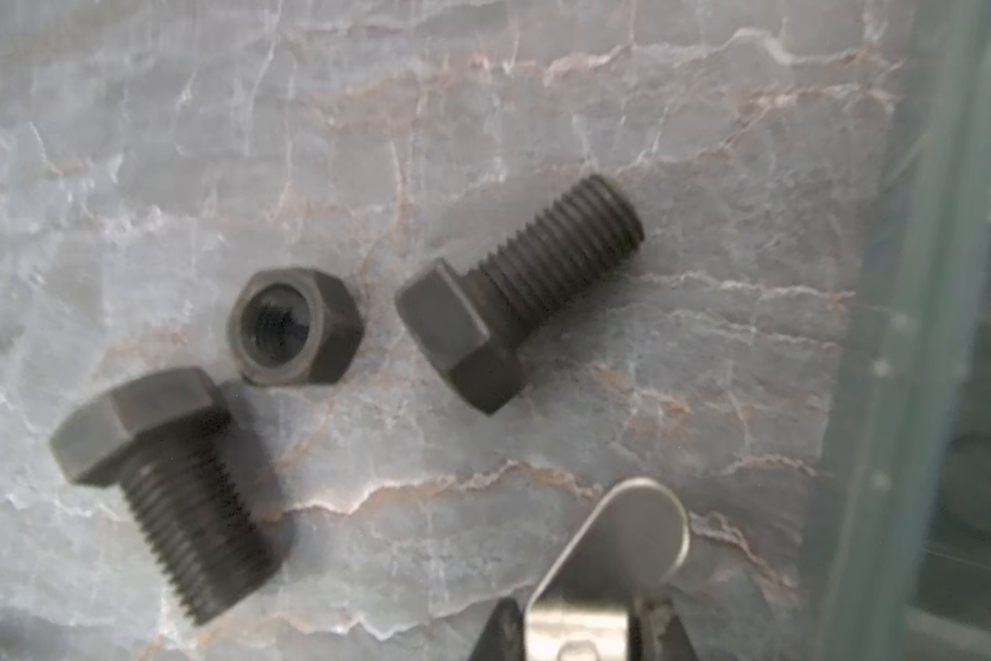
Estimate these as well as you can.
Tell me the distance between the camera and the black nut at 293,322. Use inches.
Answer: approx. 4.5 inches
Quick check: width of the black nut at 293,322 in inches?
Answer: approx. 1.0 inches
What depth does the camera see the black screw at 471,314 at in inches?
Answer: approx. 3.5 inches
Compute the norm of the vector from the black nut at 293,322 to the black screw at 471,314. Use inches.
Answer: approx. 1.8 inches
